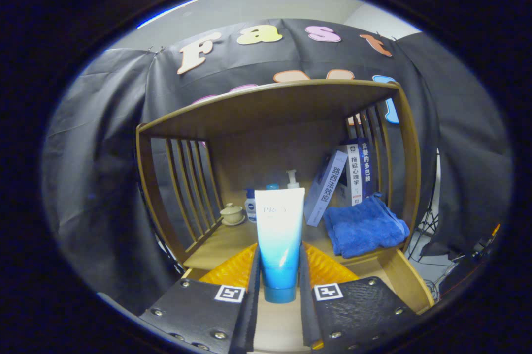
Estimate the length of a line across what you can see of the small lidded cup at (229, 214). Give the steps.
Actual span ≈ 8.5 cm
Endpoints: (220, 214), (245, 214)
Apparent span = 245 − 220 = 25 px
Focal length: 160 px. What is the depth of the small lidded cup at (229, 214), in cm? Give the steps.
Depth = focal length × actual span ÷ apparent span = 160 × 8.5 ÷ 25 = 54.4 cm
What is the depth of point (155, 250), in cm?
51.7
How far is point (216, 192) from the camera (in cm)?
58.4
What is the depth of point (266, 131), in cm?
55.9
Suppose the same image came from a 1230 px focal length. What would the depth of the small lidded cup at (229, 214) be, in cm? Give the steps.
Depth = focal length × actual span ÷ apparent span = 1230 × 8.5 ÷ 25 = 418.2 cm
